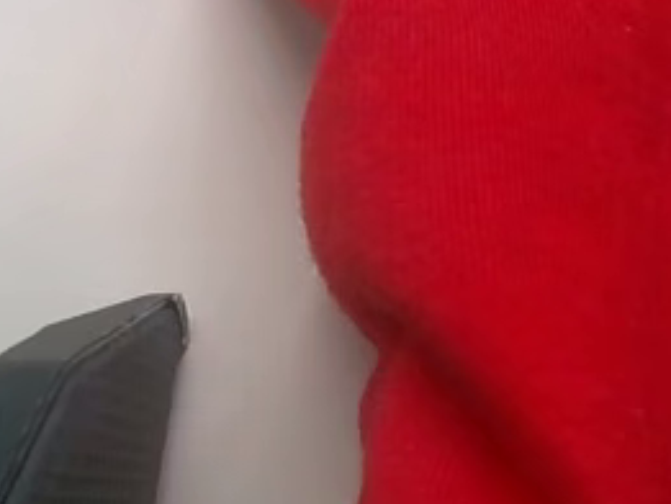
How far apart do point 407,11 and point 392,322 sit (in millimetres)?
28

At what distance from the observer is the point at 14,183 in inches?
4.54

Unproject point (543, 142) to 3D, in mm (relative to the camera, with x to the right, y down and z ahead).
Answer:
(17, -9, 81)

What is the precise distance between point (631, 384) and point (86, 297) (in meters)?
0.058

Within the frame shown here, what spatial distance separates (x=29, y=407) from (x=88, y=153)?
51 mm

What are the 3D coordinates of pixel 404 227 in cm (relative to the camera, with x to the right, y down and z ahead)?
(0.5, -0.2, 7.6)

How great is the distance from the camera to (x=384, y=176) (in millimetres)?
78

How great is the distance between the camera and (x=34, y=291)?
0.108 meters

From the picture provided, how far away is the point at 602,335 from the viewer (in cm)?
7.6

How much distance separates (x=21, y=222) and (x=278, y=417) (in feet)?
0.121

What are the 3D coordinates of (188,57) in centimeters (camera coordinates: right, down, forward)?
(-1.7, -2.3, 12.4)

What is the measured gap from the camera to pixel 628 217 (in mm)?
84

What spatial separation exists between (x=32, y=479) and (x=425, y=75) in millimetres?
43

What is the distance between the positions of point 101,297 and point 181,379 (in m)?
0.013

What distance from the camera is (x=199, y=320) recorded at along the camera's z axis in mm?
106

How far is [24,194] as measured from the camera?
0.114m

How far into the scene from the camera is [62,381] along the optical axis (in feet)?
0.240

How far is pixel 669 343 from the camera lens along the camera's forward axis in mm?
84
